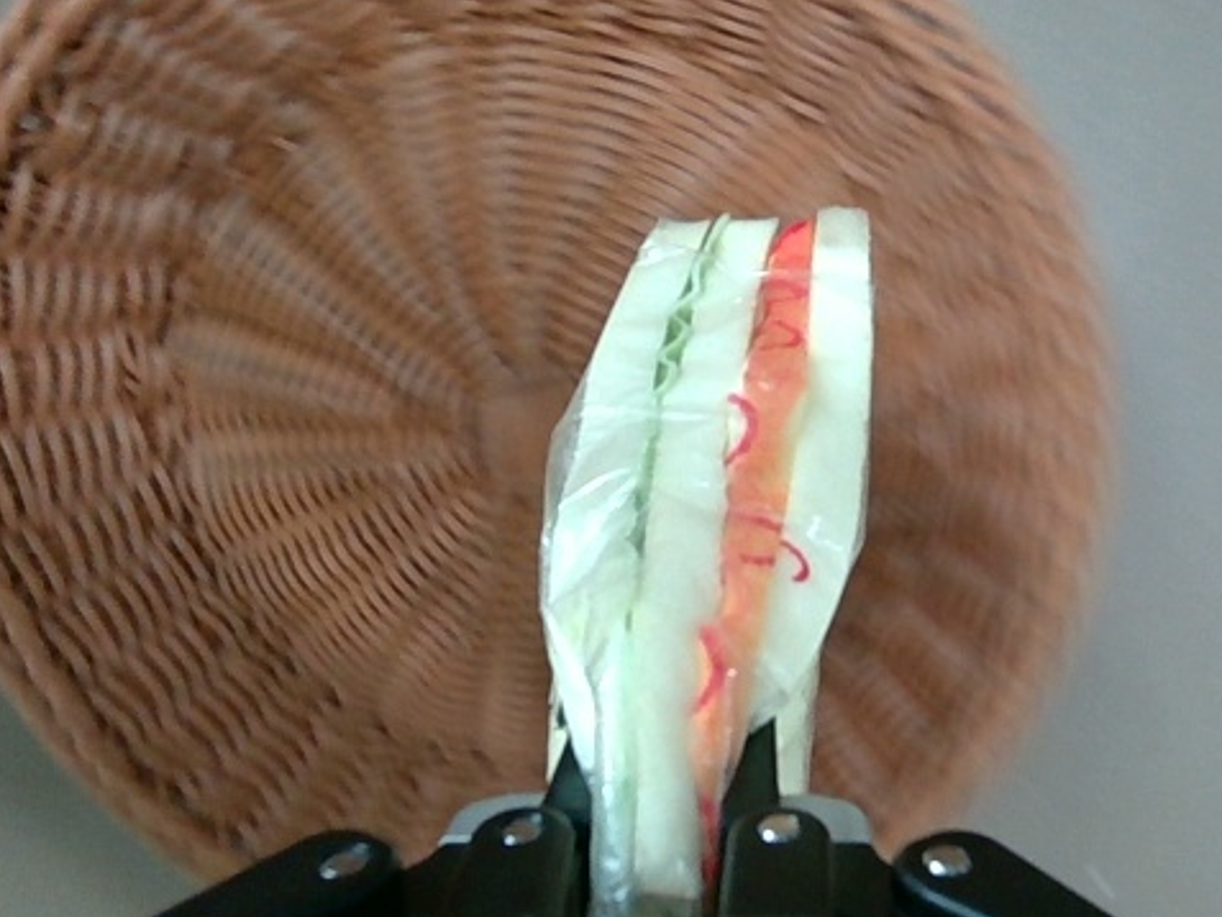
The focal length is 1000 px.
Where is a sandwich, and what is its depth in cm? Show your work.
Pixel: (710, 549)
Opposite edges: (542, 609), (826, 628)
Apparent size = √((826 − 542)² + (628 − 609)²) = 285 px
Real size ≈ 3.9 cm
Distance from the camera = focal length × real size ÷ apparent size = 1000 × 3.9 ÷ 285 = 13.7 cm
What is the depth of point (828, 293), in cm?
16.0
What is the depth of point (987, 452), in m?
0.255
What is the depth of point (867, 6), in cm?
21.8
